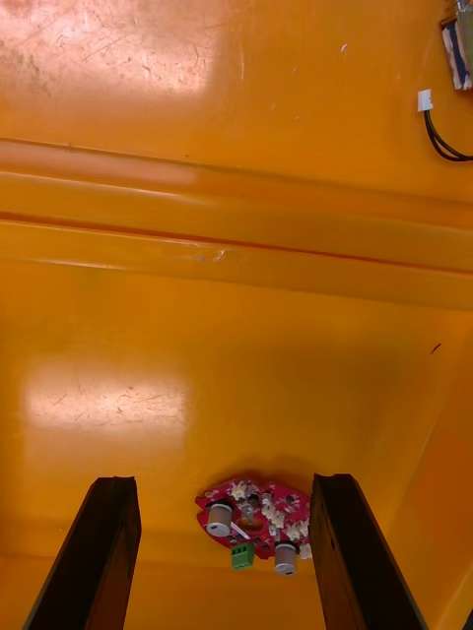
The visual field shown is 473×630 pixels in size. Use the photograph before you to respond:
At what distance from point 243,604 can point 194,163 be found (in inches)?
12.63

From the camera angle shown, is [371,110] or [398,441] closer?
[371,110]

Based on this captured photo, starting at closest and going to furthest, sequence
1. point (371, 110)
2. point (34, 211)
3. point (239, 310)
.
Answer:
point (34, 211)
point (371, 110)
point (239, 310)

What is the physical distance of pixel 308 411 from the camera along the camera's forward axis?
24.9 centimetres

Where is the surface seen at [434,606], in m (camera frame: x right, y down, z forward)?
(0.130, 0.189, 0.240)

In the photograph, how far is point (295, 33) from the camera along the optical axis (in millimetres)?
168

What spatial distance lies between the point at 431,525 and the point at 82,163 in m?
0.296

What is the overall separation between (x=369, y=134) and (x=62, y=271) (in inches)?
6.76

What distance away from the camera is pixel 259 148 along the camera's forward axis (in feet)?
0.612

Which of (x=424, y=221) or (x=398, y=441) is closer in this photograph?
(x=424, y=221)

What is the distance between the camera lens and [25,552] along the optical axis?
12.03 inches

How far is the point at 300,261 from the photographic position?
0.468 ft

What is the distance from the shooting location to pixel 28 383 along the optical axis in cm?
24.0

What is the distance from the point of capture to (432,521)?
24.8 cm

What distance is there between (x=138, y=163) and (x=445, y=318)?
0.189 meters

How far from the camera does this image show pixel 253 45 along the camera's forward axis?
0.558 feet

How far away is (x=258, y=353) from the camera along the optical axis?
0.757 feet

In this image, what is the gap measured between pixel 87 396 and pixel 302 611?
0.237 m

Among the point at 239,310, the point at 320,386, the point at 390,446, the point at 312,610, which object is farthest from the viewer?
the point at 312,610

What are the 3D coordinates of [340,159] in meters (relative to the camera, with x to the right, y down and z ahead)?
(0.055, -0.071, 0.189)

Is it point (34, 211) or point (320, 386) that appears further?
point (320, 386)

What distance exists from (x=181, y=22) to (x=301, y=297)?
14.3 centimetres

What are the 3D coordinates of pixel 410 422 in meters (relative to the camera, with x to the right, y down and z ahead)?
(0.121, 0.077, 0.253)
